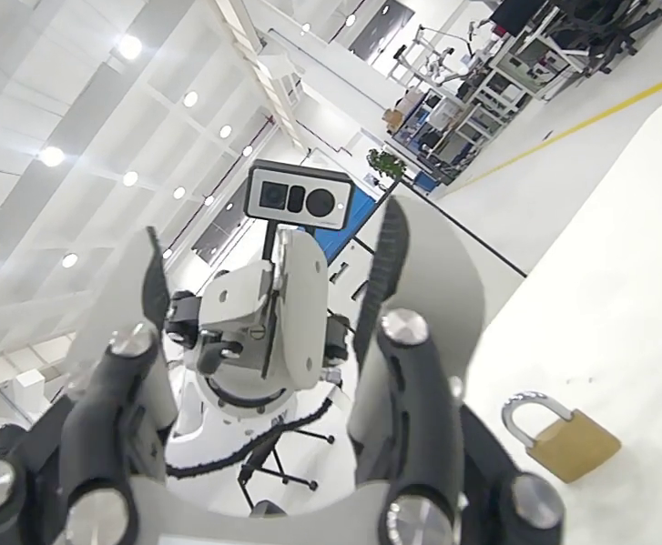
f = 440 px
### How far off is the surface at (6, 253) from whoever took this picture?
Approximately 4.23 m.

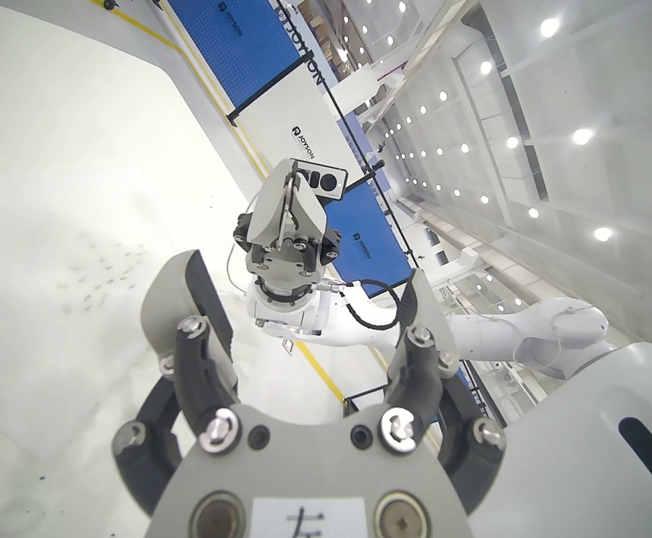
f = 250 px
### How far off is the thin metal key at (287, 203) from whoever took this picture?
Approximately 0.15 m.

